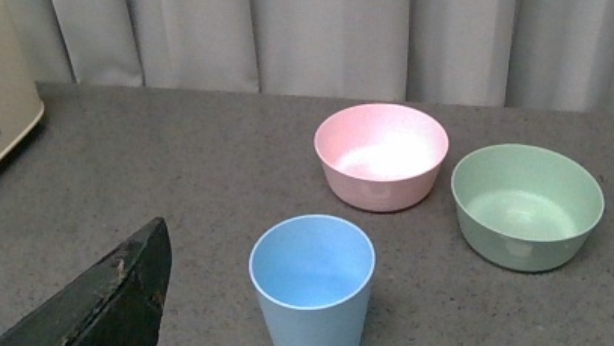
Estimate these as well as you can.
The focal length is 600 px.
* **tool tip to the cup at (313,265) (centimetres):** 32.5
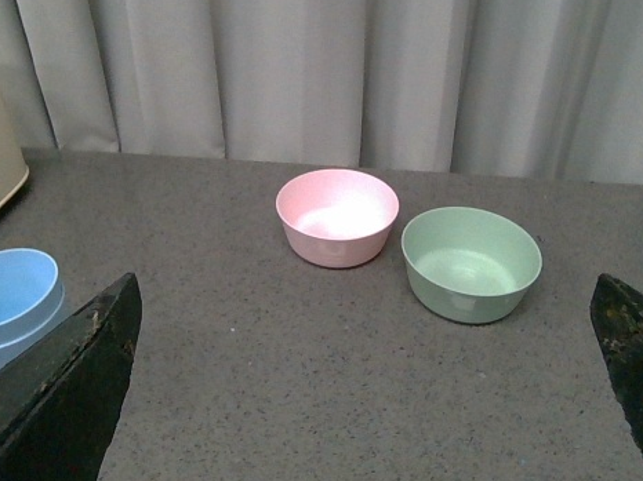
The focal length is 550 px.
* **tool tip to the cup at (0,302) (centimetres):** 38.1
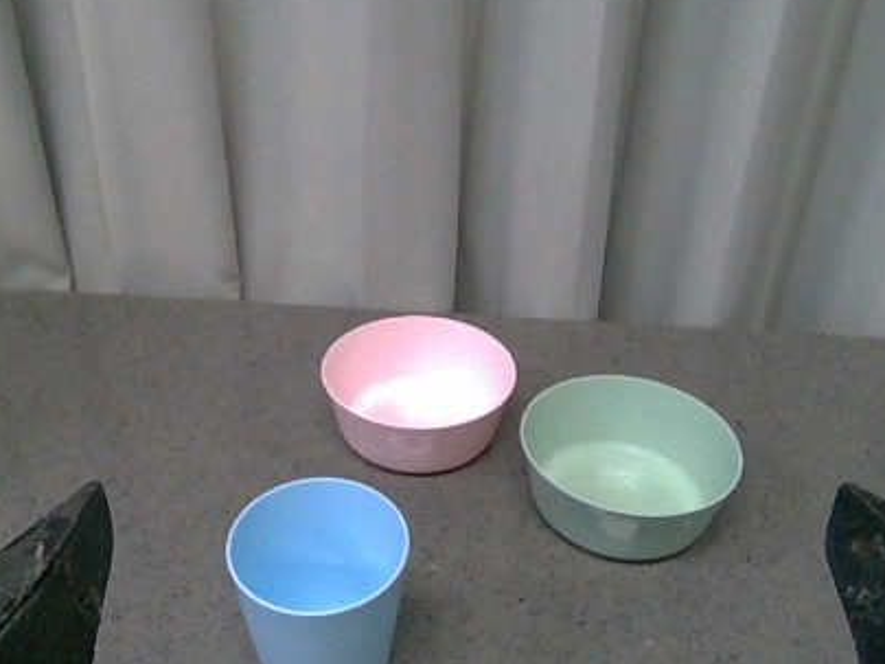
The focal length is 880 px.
* **tool tip to the cup at (318,546) (centimetres):** 32.3
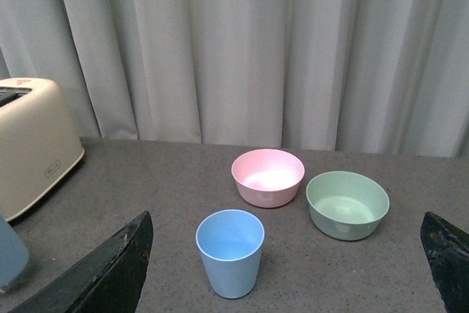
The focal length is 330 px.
* **tool tip to the cup at (230,237) (centimetres):** 32.5
